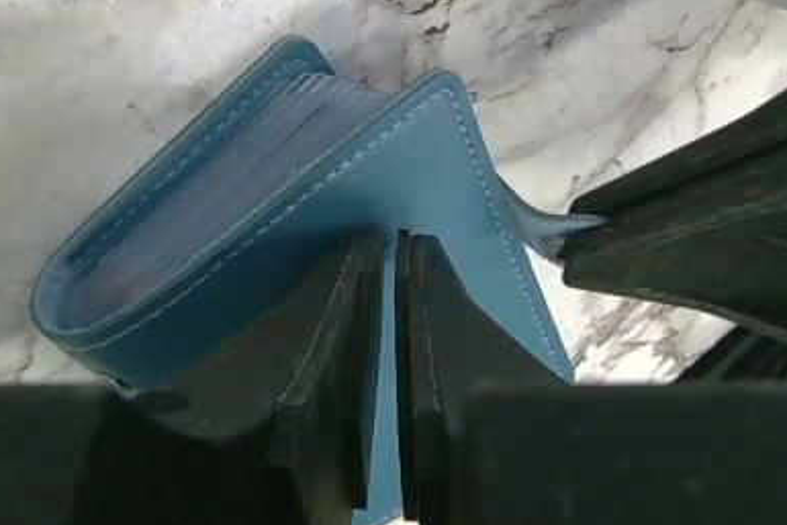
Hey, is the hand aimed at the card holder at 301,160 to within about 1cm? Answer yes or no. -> No.
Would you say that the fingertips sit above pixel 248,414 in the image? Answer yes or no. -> Yes.
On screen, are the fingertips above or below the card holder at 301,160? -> Below.
